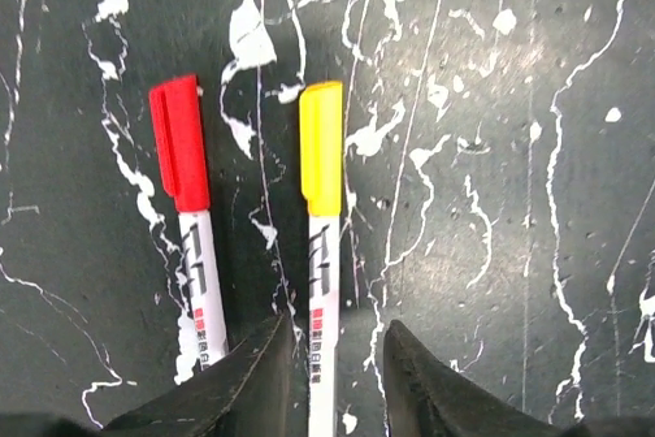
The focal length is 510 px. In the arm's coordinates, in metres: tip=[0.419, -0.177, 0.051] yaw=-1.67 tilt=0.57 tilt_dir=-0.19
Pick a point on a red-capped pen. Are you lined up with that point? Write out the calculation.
Red-capped pen: at (173, 100)
Going straight down, the gripper lands at: (332, 293)
Error right in the image ≈ -0.047 m
Error up in the image ≈ 0.063 m
Image right, in the arm's axes = (cos(yaw), sin(yaw)) = (cos(-1.67), sin(-1.67)) = (-0.099, -0.995)
Image up, in the arm's axes = (-sin(yaw), cos(yaw)) = (0.995, -0.099)
Move = error right × image right + error up × image up = -0.047 × (-0.099, -0.995) + 0.063 × (0.995, -0.099) = (0.067, 0.041) m
New position = tip + move = (0.419, -0.177) + (0.067, 0.041) = (0.486, -0.136) m
Distance to move = √(0.067² + 0.041²) = 0.079 m
Lined up (within 0.02 m)? 0.079 ≥ 0.02, so no
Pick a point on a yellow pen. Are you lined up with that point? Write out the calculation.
Yellow pen: at (320, 102)
Going straight down, the gripper lands at: (332, 293)
Error right in the image ≈ -0.003 m
Error up in the image ≈ 0.062 m
Image right, in the arm's axes = (cos(yaw), sin(yaw)) = (cos(-1.67), sin(-1.67)) = (-0.099, -0.995)
Image up, in the arm's axes = (-sin(yaw), cos(yaw)) = (0.995, -0.099)
Move = error right × image right + error up × image up = -0.003 × (-0.099, -0.995) + 0.062 × (0.995, -0.099) = (0.062, -0.003) m
New position = tip + move = (0.419, -0.177) + (0.062, -0.003) = (0.481, -0.180) m
Distance to move = √(0.062² + (-0.003)²) = 0.062 m
Lined up (within 0.02 m)? 0.062 ≥ 0.02, so no
